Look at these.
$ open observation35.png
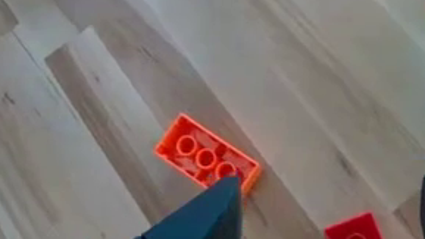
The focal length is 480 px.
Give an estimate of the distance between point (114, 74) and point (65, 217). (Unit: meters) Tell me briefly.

I get 0.108 m.

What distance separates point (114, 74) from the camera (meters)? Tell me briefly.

0.373 m or so.

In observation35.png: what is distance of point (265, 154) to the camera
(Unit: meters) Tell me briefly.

0.328 m or so.

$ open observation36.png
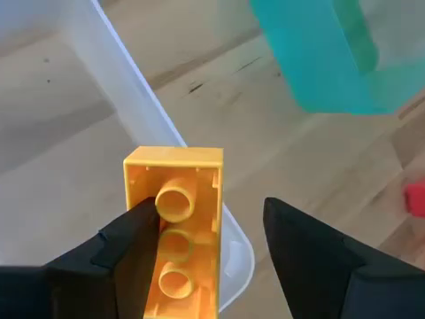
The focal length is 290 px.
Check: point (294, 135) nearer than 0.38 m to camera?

yes

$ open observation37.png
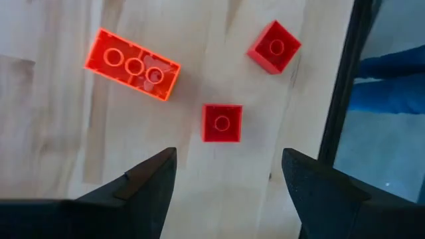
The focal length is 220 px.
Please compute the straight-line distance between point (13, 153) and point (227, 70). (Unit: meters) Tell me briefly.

roughly 0.195 m

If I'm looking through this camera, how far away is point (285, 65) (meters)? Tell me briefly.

0.185 m, roughly.

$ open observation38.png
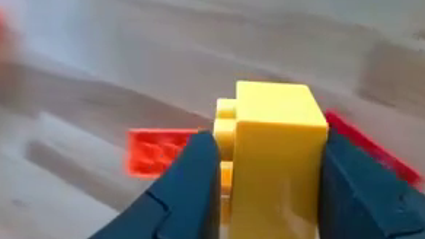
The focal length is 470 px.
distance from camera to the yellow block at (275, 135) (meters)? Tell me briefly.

Its depth is about 0.098 m.

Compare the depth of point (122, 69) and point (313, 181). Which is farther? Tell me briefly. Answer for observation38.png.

Point (122, 69) lies farther out.

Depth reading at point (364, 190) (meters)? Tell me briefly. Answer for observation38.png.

About 0.077 m from the camera.

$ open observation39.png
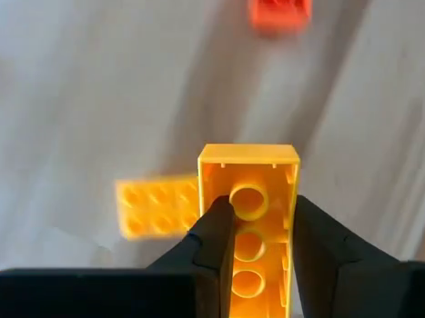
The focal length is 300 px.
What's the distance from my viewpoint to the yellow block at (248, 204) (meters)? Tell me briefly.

Roughly 0.095 m from the viewpoint.

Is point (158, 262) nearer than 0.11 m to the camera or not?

yes

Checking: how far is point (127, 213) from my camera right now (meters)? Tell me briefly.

Depth: 0.168 m.

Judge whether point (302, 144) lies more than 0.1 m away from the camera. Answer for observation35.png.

yes

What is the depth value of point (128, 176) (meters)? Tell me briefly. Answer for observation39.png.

Depth: 0.191 m.

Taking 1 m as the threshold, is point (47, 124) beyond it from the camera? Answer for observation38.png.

no

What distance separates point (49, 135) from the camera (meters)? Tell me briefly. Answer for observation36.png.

0.167 m.

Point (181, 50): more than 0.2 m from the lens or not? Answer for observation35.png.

yes

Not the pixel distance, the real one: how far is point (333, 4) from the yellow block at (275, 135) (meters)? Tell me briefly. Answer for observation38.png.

It's about 0.226 m.

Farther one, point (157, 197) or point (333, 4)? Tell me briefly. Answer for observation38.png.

Point (333, 4) sits farther back.

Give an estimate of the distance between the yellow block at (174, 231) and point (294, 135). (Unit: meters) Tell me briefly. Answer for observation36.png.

About 0.175 m apart.

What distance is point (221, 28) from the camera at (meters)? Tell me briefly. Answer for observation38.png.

Looks like 0.337 m.

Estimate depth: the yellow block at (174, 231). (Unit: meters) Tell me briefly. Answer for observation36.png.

Estimated at 0.093 m.

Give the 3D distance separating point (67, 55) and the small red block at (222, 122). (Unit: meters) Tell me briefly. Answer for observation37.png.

Close to 0.138 m.

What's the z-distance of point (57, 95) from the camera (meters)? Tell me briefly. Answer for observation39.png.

0.194 m.

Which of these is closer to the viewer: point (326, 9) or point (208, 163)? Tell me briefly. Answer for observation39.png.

Point (208, 163) is nearer the lens.

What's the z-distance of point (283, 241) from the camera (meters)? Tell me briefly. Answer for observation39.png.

It's roughly 0.097 m from the lens.

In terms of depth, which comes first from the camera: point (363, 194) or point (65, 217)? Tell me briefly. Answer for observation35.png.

The closer one is point (363, 194).

